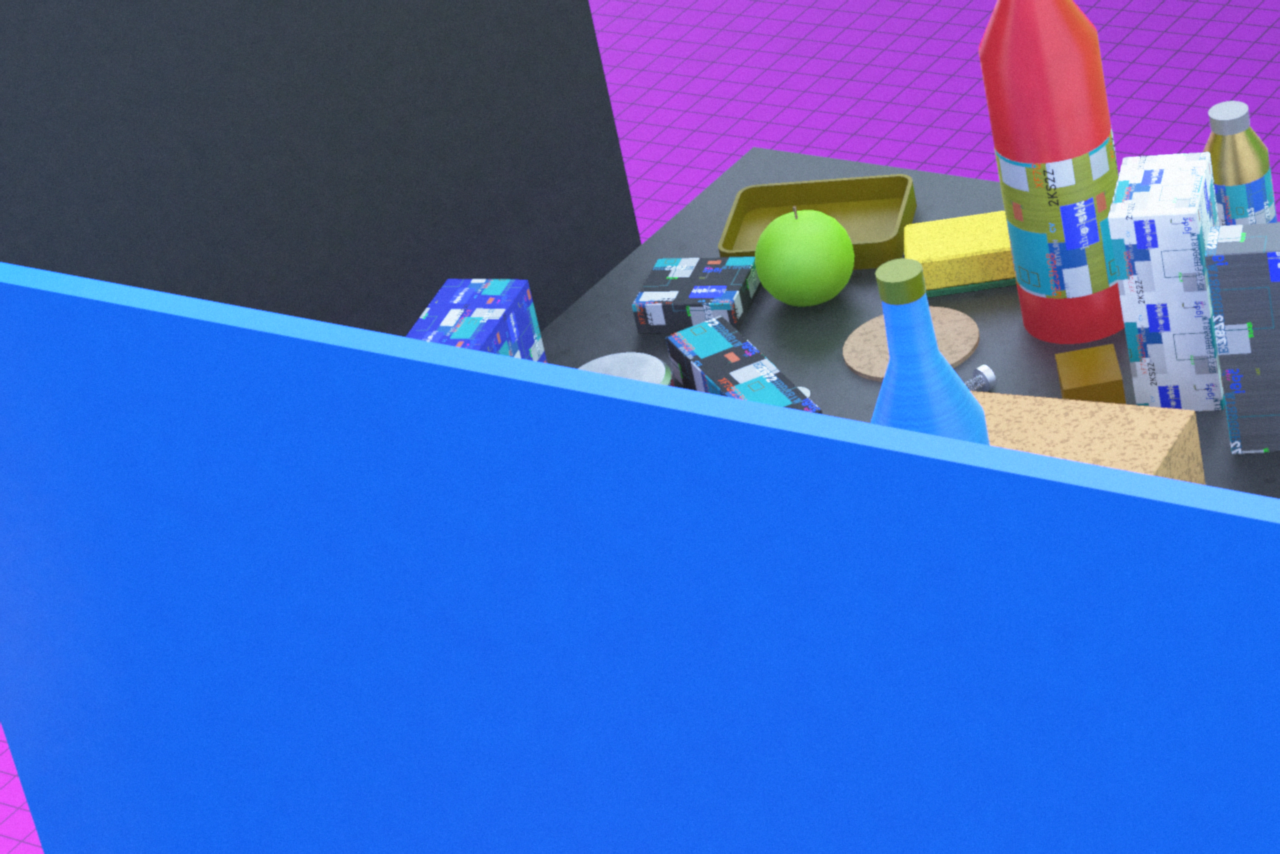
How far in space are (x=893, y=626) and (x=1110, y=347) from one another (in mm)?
725

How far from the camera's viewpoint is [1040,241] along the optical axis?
10.010ft

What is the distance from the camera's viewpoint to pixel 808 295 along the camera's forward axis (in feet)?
10.451

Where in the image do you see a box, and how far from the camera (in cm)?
(696, 293), 321.3 cm

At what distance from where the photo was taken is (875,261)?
324.6 centimetres

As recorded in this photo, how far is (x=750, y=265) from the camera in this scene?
3.235m

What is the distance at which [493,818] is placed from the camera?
257.6cm

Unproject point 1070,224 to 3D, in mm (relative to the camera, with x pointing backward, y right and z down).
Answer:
(-3037, 318, -150)

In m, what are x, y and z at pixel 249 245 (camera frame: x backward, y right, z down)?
(-3.197, -0.304, -0.141)

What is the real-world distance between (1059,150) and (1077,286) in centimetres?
11.5

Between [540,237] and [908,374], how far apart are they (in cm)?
91.6

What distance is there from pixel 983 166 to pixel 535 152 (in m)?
1.774

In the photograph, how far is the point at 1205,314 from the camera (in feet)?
9.611

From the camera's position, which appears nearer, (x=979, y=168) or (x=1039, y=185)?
(x=1039, y=185)

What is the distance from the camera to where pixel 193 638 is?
2.659m

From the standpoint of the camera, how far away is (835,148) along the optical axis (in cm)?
529.1

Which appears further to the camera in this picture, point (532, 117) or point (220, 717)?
point (532, 117)

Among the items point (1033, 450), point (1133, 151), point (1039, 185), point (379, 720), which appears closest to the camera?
point (379, 720)
